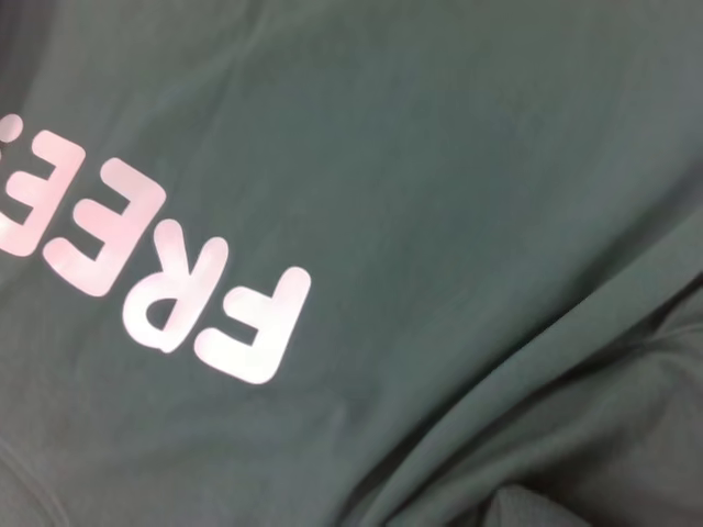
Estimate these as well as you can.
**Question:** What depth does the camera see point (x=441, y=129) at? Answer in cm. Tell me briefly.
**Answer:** From the viewpoint of this photo, point (x=441, y=129) is 25cm away.

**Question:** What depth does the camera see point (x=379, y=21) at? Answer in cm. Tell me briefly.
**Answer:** From the viewpoint of this photo, point (x=379, y=21) is 27cm away.

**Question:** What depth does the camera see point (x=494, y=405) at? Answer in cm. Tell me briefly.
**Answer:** From the viewpoint of this photo, point (x=494, y=405) is 21cm away.

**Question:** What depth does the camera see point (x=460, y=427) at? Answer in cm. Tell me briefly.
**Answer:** From the viewpoint of this photo, point (x=460, y=427) is 21cm away.

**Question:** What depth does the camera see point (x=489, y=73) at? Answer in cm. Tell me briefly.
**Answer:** From the viewpoint of this photo, point (x=489, y=73) is 25cm away.

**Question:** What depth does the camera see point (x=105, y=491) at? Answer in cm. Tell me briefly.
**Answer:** From the viewpoint of this photo, point (x=105, y=491) is 25cm away.

